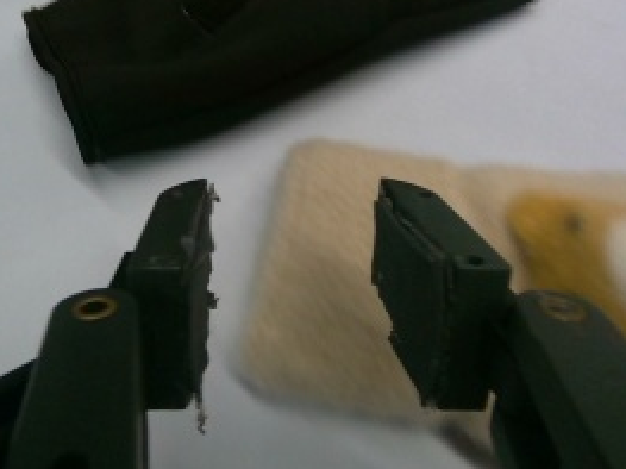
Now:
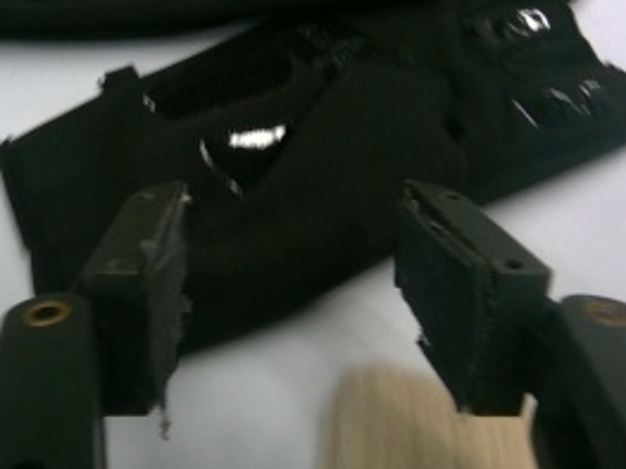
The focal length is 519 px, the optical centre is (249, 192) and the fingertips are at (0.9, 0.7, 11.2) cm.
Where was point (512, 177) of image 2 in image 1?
[424, 21]
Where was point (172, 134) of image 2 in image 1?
[161, 1]
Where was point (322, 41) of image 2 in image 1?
out of view
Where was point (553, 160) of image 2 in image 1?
[458, 9]
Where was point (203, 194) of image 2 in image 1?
[184, 37]
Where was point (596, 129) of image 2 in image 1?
out of view
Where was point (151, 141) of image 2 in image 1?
[145, 6]
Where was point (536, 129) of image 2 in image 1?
out of view
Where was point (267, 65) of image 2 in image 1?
out of view
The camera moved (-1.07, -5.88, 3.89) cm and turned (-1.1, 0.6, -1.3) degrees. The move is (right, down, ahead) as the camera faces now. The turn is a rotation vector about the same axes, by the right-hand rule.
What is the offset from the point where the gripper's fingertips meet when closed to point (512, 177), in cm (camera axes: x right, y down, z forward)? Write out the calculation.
Same point in image 1: (424, 21)
Lens distortion: small
With the camera's turn undone = (424, 21) rotated by (1.1, -0.6, 1.3) degrees = (423, 14)
Parallax in y = 14 − 177 = -163 px
Pixels from centre = 14 − 192 = -178 px
Depth = (focal length × move down − pixels from centre × move ahead) ÷ parallax = (519 × (-5.88) − (-178) × 3.89) ÷ (-163) = (-3051.72 − (-692.42)) ÷ (-163) = -2359.3 ÷ (-163) = 14.5 cm
Right of the camera = (x − centre x) × depth ÷ focal length = (512 − 249) × 14.5 ÷ 519 = 7.3 cm
Down from the camera = (y − centre y) × depth ÷ focal length = (177 − 192) × 14.5 ÷ 519 = -0.4 cm
From the fingertips = (right, down, depth) − fingertips = (7.3, -0.4, 14.5) − (0.9, 0.7, 11.2) = (6.4, -1.1, 3.3) cm
Would closing now pinch that exact spot? no
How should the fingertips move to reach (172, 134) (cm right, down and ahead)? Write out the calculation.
Same point in image 1: (161, 1)
Lens distortion: small
With the camera's turn undone = (161, 1) rotated by (1.1, -0.6, 1.3) degrees = (159, -13)
Parallax in y = -13 − 134 = -147 px
Pixels from centre = -13 − 192 = -205 px
Depth = (focal length × move down − pixels from centre × move ahead) ÷ parallax = (519 × (-5.88) − (-205) × 3.89) ÷ (-147) = (-3051.72 − (-797.45)) ÷ (-147) = -2254.27 ÷ (-147) = 15.3 cm
Right of the camera = (x − centre x) × depth ÷ focal length = (172 − 249) × 15.3 ÷ 519 = -2.3 cm
Down from the camera = (y − centre y) × depth ÷ focal length = (134 − 192) × 15.3 ÷ 519 = -1.7 cm
From the fingertips = (right, down, depth) − fingertips = (-2.3, -1.7, 15.3) − (0.9, 0.7, 11.2) = (-3.2, -2.4, 4.1) cm
Would closing now pinch that exact spot? no
